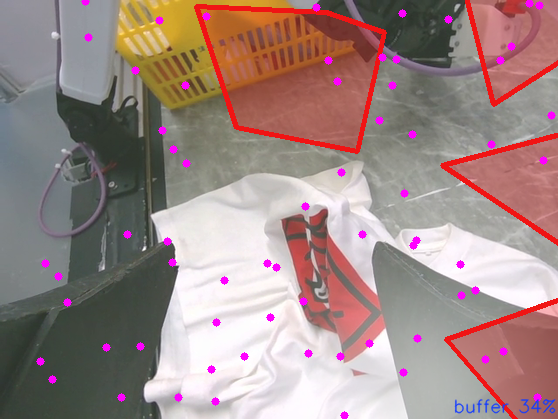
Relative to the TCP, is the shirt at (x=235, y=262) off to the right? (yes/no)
No.
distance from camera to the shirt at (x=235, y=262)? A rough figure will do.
Roughly 45 centimetres.
